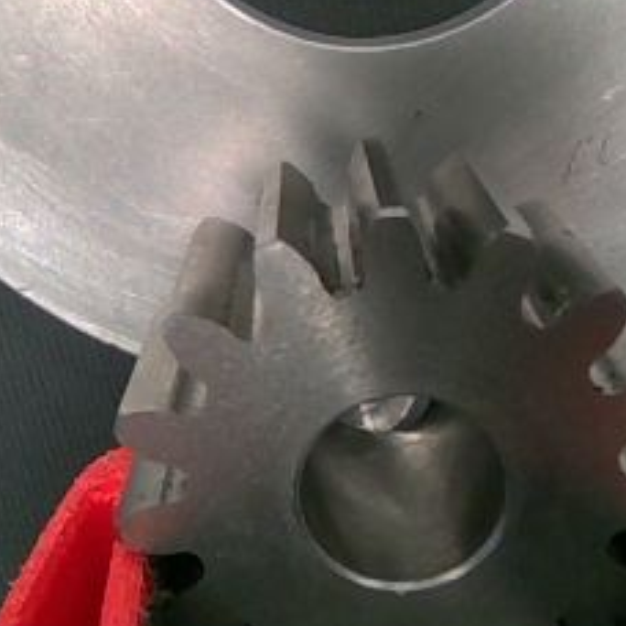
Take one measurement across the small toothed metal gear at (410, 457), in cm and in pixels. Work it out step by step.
Physical span ≈ 3.9 cm
Opposite edges: (173, 303), (617, 592)
Span in the image = √((617 − 173)² + (592 − 303)²) = 530 px
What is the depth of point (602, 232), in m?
0.13
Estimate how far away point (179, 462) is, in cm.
7.5
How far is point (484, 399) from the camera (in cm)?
7.4
